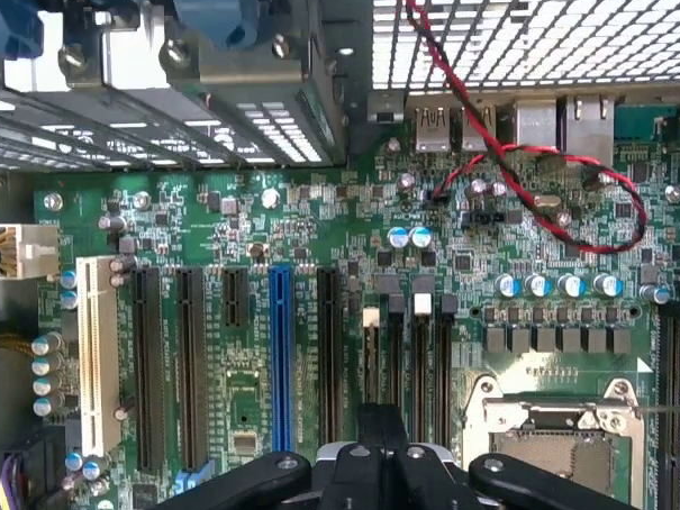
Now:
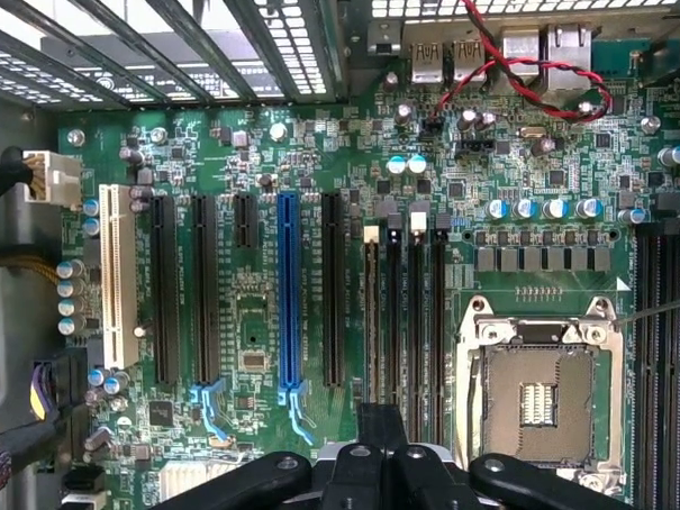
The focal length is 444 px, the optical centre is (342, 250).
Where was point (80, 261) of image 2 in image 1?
[58, 333]
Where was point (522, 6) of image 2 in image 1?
[538, 80]
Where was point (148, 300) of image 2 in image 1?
[131, 376]
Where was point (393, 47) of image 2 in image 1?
[396, 117]
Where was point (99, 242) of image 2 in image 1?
[77, 318]
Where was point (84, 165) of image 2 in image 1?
[62, 231]
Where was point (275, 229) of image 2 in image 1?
[268, 303]
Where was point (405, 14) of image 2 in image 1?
[408, 87]
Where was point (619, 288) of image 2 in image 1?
[640, 369]
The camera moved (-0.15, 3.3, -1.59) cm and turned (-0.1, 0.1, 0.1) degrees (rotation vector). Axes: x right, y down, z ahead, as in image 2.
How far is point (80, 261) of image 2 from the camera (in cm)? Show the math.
Match in image 1: (58, 333)
Lens distortion: small
With the camera's turn undone = (58, 333) rotated by (0.1, -0.1, -0.1) degrees = (57, 333)
Parallax in y = 333 - 261 = 72 px
Pixels from centre = 333 - 250 = 83 px
Depth = (focal length * move down - pixels from centre * move ahead) / parallax = (444 * 3.3 - 83 * (-1.59)) / 72 = (1465.2 - (-131.97)) / 72 = 1597.17 / 72 = 22.2 cm
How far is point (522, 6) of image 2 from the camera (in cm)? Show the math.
Match in image 1: (538, 80)
Lens distortion: small
With the camera's turn undone = (538, 80) rotated by (0.1, -0.1, -0.1) degrees = (537, 79)
Parallax in y = 79 - 6 = 73 px
Pixels from centre = 79 - 250 = -171 px
Depth = (focal length * move down - pixels from centre * move ahead) / parallax = (444 * 3.3 - (-171) * (-1.59)) / 73 = (1465.2 - 271.89) / 73 = 1193.31 / 73 = 16.3 cm
